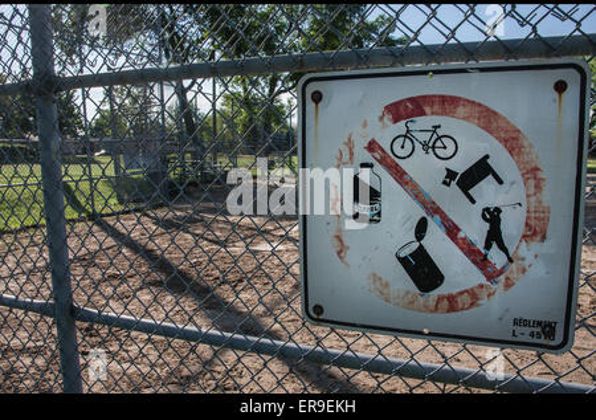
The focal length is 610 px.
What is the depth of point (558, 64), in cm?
109.9
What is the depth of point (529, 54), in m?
1.141
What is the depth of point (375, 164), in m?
1.222
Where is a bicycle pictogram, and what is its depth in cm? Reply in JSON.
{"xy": [431, 145], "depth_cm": 117.9}
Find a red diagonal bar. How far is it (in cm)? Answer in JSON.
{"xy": [435, 212], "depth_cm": 118.9}
